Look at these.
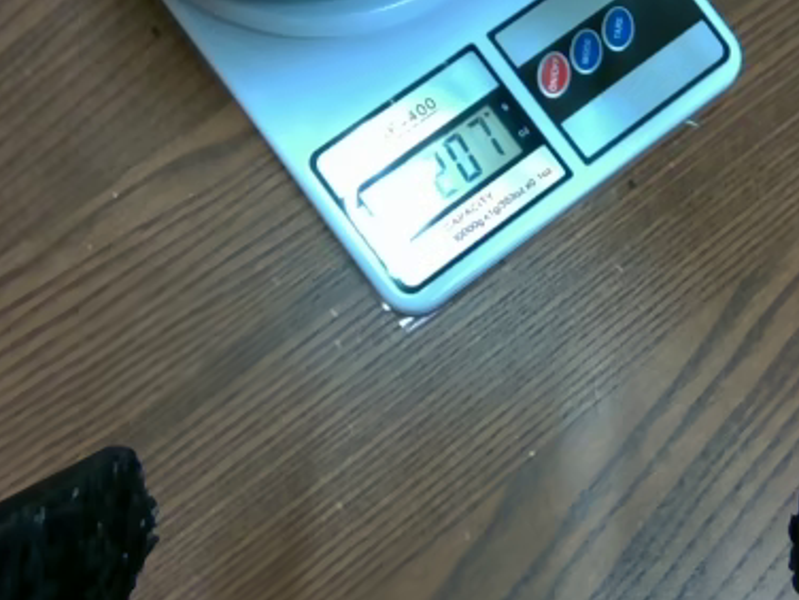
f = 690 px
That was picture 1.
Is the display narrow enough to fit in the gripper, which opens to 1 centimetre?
no
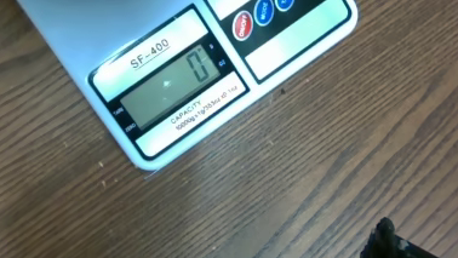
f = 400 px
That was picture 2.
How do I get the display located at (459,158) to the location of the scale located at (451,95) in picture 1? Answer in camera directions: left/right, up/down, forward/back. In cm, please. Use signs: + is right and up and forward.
[0, 2, 0]
